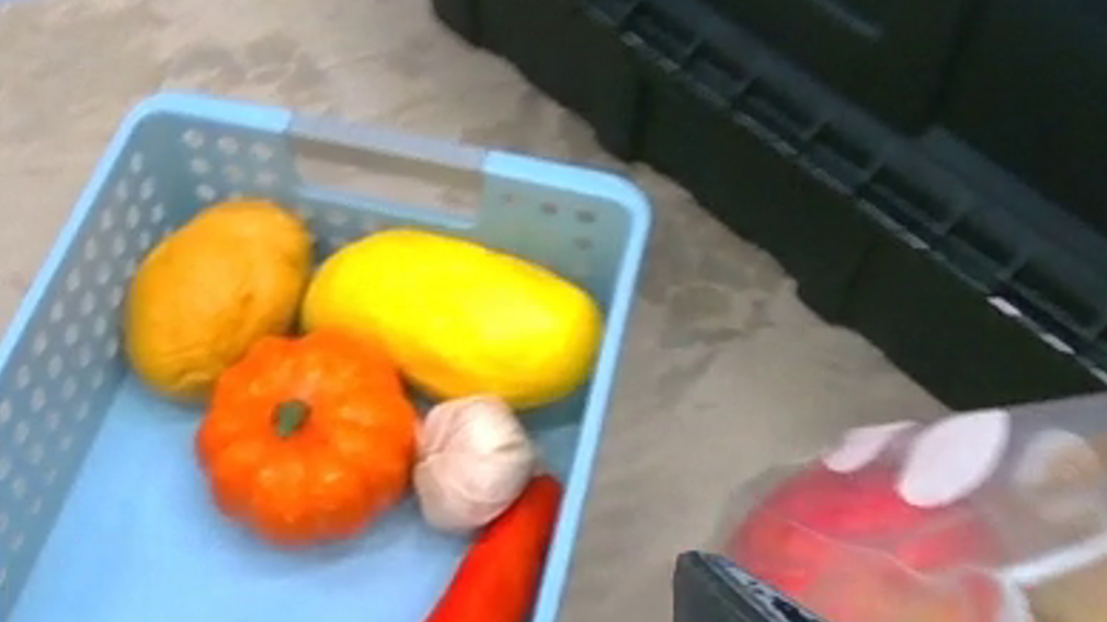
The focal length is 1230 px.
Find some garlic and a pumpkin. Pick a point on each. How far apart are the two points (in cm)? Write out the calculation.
Garlic: pixel (475, 463), depth ~ 44.7 cm
Pumpkin: pixel (306, 437), depth ~ 44.6 cm
Gap across the image ~ 6.2 cm
Depth gap = 44.7 - 44.6 = 0.1 cm
Straight-line distance = sqrt(gap across the image**2 + depth gap**2) = sqrt(6.2**2 + 0.1**2) = 6.2 cm
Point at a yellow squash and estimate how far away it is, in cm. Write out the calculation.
Pixel: (455, 315)
Edge pixels: (315, 273), (592, 365)
Span in the image = sqrt((592 - 315)**2 + (365 - 273)**2) = 292 px
Physical span ~ 11.5 cm
Distance = focal length * physical span / span in the image = 1230 * 11.5 / 292 = 48.4 cm
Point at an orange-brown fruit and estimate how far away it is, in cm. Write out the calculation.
Pixel: (209, 292)
Edge pixels: (128, 361), (305, 221)
Span in the image = sqrt((305 - 128)**2 + (361 - 221)**2) = 226 px
Physical span ~ 9.1 cm
Distance = focal length * physical span / span in the image = 1230 * 9.1 / 226 = 49.5 cm
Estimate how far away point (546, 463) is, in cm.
48.6
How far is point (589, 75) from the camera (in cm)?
54.0
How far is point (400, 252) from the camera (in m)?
0.483
